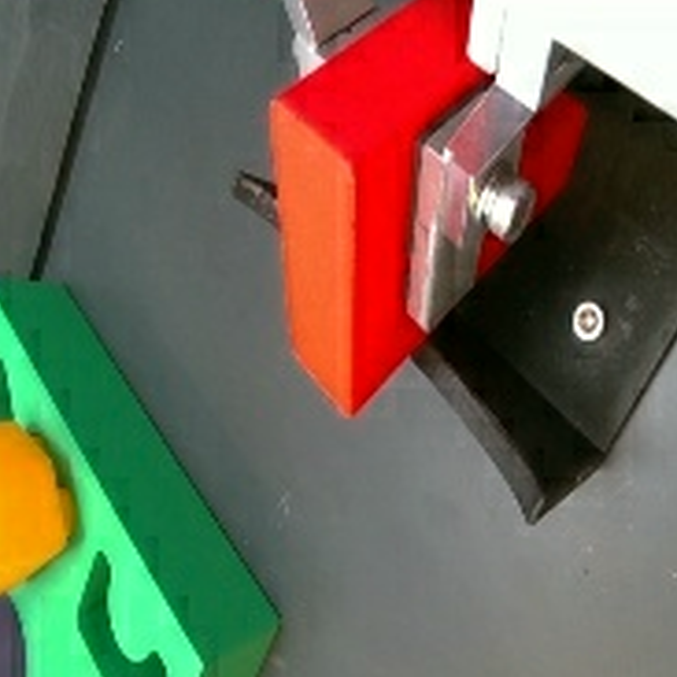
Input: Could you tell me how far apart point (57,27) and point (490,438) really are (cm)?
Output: Approximately 32.6 cm
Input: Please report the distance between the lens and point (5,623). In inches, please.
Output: Approximately 12.2 in
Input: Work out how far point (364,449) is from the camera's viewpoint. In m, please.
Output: Approximately 0.249 m
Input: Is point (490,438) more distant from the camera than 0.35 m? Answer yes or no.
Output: No
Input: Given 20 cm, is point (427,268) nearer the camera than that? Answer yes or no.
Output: Yes
